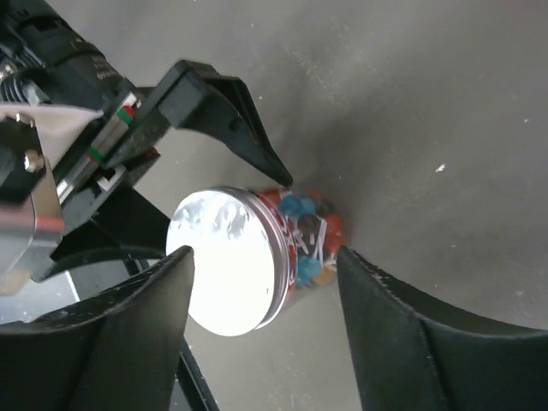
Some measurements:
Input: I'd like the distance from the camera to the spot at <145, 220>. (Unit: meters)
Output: 0.240
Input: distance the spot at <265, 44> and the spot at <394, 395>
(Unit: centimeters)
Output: 27.6
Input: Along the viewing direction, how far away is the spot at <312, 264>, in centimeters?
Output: 21.1
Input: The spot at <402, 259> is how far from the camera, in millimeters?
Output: 234
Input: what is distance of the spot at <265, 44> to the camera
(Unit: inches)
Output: 11.2
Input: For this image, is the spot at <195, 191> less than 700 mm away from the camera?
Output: Yes
